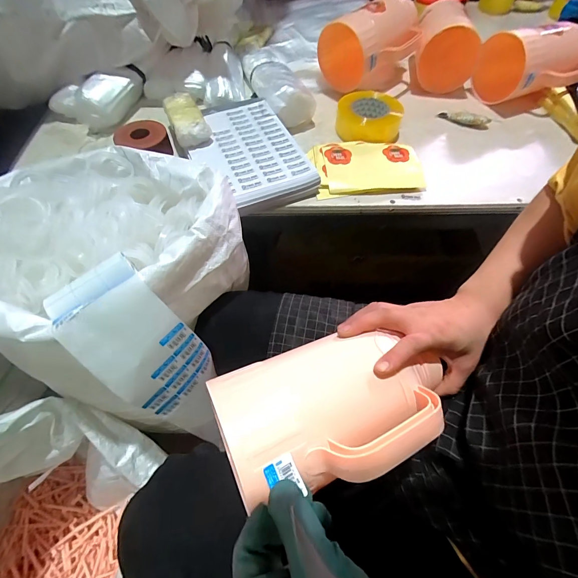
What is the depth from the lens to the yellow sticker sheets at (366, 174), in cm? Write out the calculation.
Edge pixels: (317, 171), (421, 162)
Actual span parallel to the image plane ≈ 20.6 cm
Apparent span = √((421 - 317)² + (171 - 162)²) = 104 px
Focal length ≈ 310 px
Distance from the camera = focal length × actual span / apparent span = 310 × 20.6 / 104 = 61.4 cm
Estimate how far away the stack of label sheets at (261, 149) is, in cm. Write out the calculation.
Edge pixels: (210, 109), (284, 205)
Actual span parallel to the image plane ≈ 24.1 cm
Apparent span = √((284 - 210)² + (205 - 109)²) = 121 px
Distance from the camera = focal length × actual span / apparent span = 310 × 24.1 / 121 = 61.7 cm
